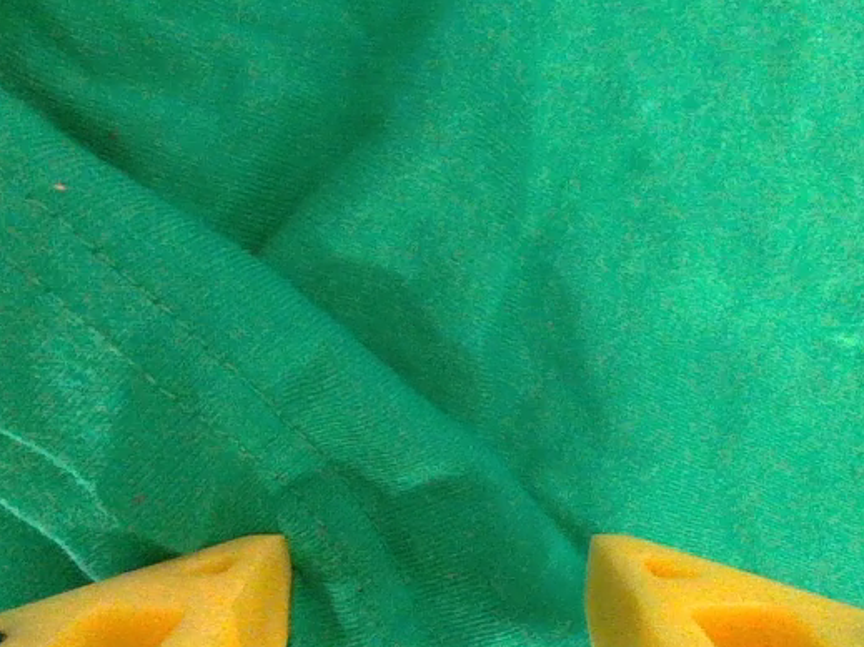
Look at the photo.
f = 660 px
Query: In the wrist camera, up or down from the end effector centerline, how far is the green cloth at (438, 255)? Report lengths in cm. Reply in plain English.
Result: A correction of 4.0 centimeters up.
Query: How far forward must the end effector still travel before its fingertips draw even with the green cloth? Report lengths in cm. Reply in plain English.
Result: Estimated 2.3 centimeters.
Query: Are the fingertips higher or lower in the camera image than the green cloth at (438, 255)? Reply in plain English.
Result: In the camera image, the fingertips appear lower than the green cloth at (438, 255).
